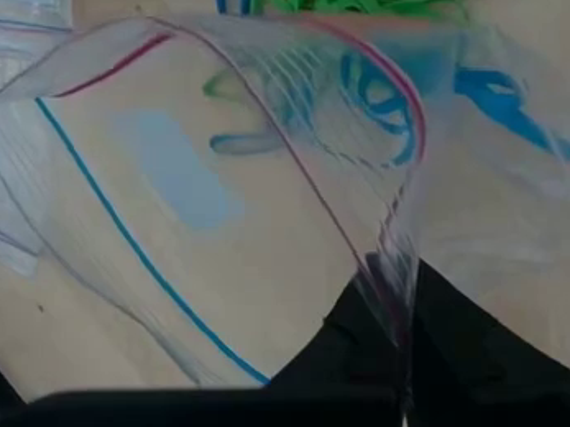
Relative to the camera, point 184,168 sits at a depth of 33.7 cm.
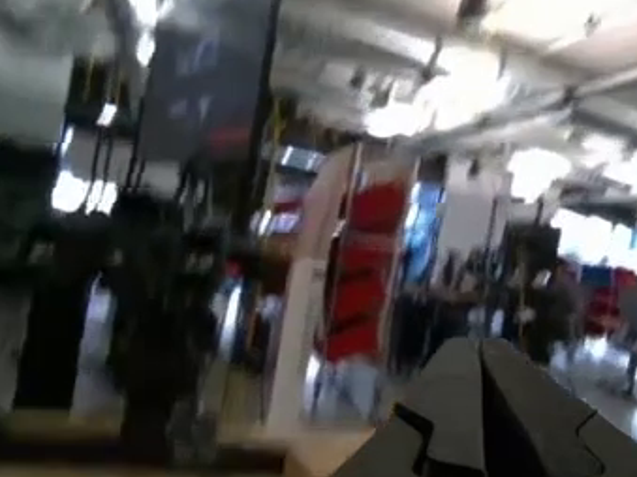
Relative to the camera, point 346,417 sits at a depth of 398.5 cm.
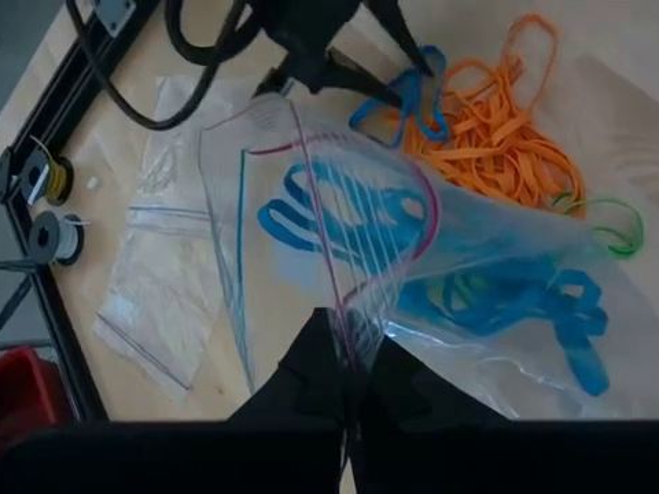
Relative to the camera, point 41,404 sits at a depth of 126.1 cm.
